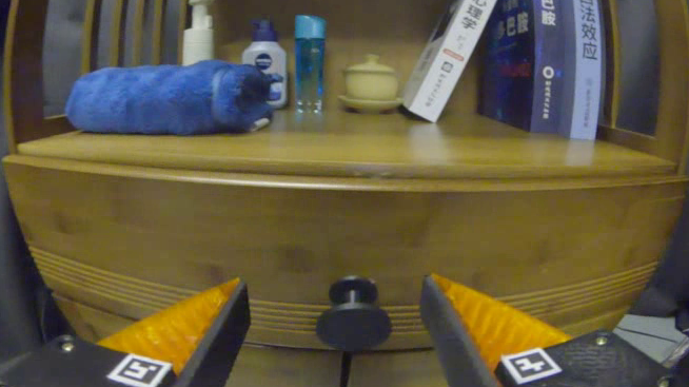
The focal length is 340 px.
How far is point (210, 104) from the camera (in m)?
0.237
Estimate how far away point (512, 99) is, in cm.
35.6
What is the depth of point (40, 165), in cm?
17.3
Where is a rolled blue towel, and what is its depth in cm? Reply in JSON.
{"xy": [166, 98], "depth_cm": 23.0}
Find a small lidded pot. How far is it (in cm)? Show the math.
Location: (371, 81)
Endpoints: (345, 84), (398, 84)
Span in pixels = 398 - 345 = 53 px
Real span ≈ 6.5 cm
Distance = focal length · real span / span in pixels = 340 · 6.5 / 53 = 41.7 cm
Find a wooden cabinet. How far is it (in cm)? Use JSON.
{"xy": [349, 225], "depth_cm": 17.3}
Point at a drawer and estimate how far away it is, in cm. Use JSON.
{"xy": [244, 239], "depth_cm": 17.6}
